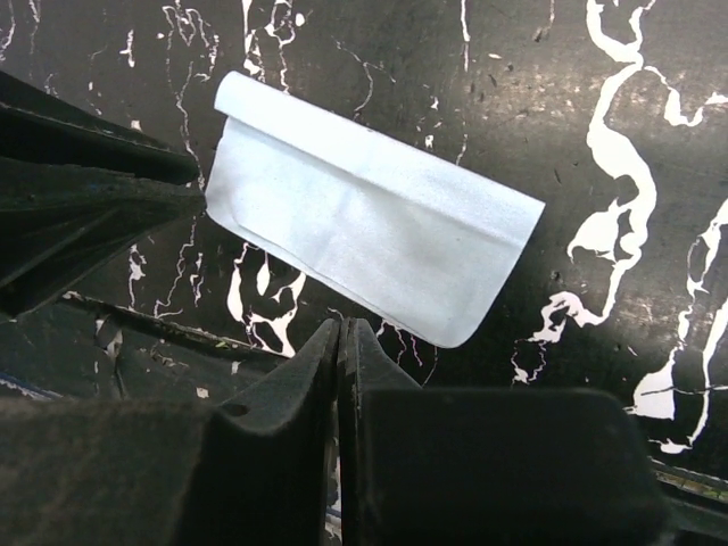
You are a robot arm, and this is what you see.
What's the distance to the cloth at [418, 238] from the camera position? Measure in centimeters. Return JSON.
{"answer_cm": 17.6}

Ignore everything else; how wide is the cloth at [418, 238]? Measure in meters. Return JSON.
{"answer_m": 0.066}

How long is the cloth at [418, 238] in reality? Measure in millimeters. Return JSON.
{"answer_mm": 137}

